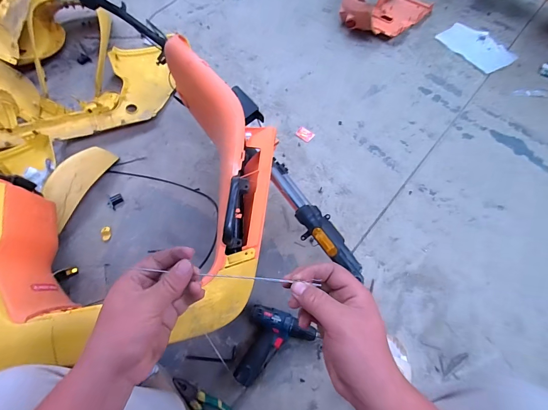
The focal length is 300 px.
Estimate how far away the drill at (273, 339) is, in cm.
78.2
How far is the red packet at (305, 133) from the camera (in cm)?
118.0
